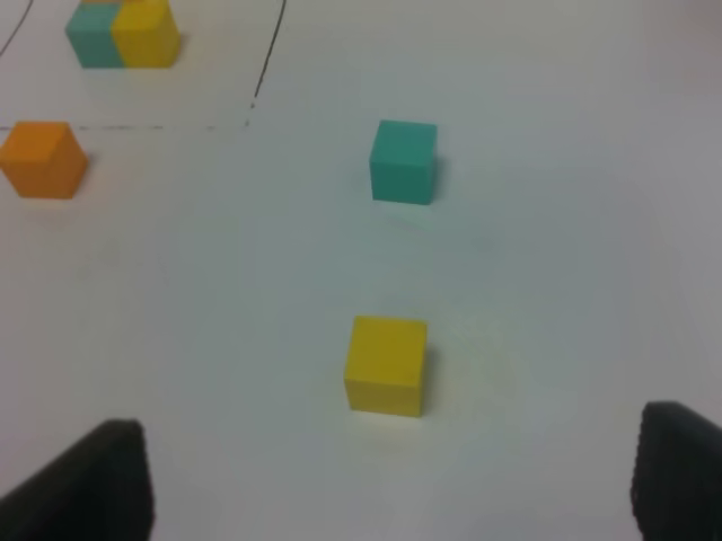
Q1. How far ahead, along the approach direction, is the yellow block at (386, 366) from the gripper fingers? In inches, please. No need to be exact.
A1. around 7 in

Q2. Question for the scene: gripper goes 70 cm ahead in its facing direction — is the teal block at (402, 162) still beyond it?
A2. no

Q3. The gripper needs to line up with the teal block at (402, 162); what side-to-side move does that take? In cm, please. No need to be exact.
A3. right: 2 cm

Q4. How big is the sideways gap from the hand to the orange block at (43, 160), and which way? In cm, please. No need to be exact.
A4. left: 20 cm

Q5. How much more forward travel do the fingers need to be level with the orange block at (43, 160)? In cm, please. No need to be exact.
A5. around 33 cm

